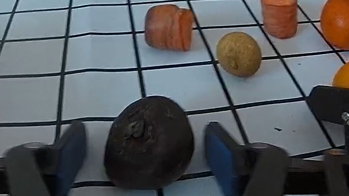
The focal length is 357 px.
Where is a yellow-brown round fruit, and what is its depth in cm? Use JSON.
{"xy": [238, 54], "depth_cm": 20.1}
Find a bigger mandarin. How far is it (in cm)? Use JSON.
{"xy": [347, 21], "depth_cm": 21.7}
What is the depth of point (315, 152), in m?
0.16
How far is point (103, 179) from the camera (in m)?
0.15
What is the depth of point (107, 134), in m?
0.18
